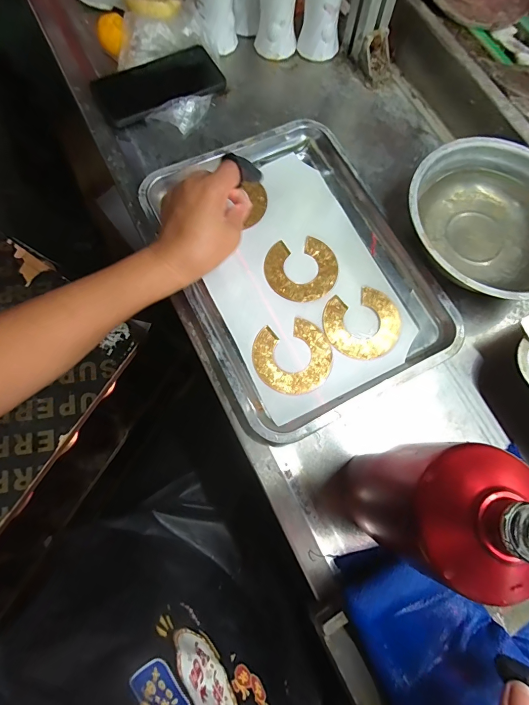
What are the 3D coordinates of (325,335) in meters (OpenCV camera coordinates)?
(0.068, -0.019, 0.388)

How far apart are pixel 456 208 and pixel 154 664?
526mm

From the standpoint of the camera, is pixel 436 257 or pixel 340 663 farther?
pixel 436 257

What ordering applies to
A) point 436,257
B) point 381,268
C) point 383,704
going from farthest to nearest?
point 381,268
point 436,257
point 383,704

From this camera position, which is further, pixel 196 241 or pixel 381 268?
pixel 381 268

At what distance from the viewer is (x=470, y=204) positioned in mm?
436

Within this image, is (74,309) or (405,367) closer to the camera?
(74,309)

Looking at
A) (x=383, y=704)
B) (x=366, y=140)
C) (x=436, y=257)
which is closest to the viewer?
(x=383, y=704)

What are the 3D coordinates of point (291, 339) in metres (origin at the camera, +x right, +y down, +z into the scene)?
(0.030, -0.015, 0.386)

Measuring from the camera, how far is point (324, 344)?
1.260 feet

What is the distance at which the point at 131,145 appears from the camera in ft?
1.472

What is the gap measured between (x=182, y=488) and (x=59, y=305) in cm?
27.9

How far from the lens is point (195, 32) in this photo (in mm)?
472

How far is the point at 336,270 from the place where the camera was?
40.9 centimetres

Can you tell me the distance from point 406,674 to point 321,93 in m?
0.657

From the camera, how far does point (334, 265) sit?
41.1cm

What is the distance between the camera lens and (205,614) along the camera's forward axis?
12.67 inches

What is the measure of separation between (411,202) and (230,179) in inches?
7.79

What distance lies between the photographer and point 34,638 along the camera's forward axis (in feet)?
0.605

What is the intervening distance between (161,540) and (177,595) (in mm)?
86

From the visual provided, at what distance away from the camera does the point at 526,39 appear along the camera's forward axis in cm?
52.5

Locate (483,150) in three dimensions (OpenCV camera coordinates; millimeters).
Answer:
(259, -238, 416)

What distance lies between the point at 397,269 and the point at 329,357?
0.138 m
